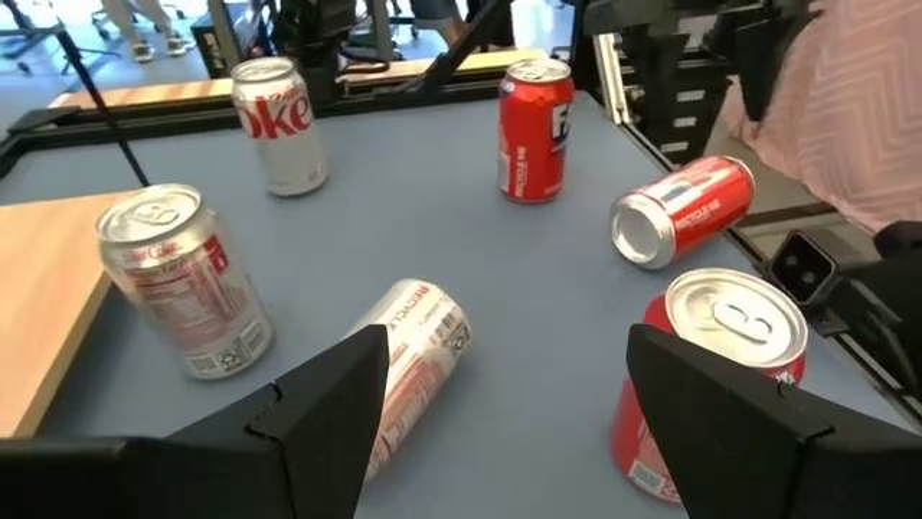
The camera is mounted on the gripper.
To move the silver can at (270, 87) farther from the middle of the picture, which way would it have to go, left or right? Format: JSON
Answer: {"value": "left"}
If a second camera were placed far out along the first camera's view direction, facing back at it, which object would it see as closer, the silver can at (270, 87) or the silver-and-red can at (175, 267)? Format: JSON
Answer: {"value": "the silver can"}
Suppose a detector swapped the horizontal pixel positions of the silver-and-red can at (175, 267) and the silver-red can at (683, 208), with x growing rightward. Would the x-value it gives the silver-red can at (683, 208) be too small or too large? Format: JSON
Answer: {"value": "too small"}
If the camera moved only as far as the silver can at (270, 87) is away, would it still fall short of the silver-and-red can at (175, 267)? Format: JSON
Answer: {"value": "no"}
If the silver-and-red can at (175, 267) were pushed straight away from the silver-red can at (683, 208), which way would it move from the camera's view, left or right? Format: JSON
Answer: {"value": "left"}
